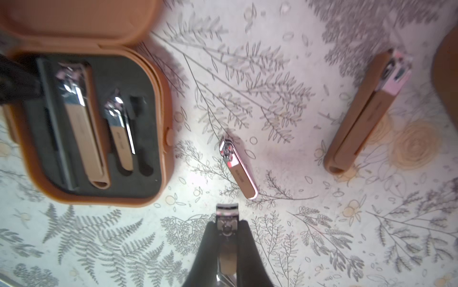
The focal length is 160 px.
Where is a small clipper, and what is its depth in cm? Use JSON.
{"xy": [228, 151], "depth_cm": 12.3}
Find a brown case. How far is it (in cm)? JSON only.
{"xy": [88, 27], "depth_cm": 10.4}
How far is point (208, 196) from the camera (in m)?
0.147
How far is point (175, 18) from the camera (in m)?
0.110
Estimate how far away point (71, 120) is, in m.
0.112
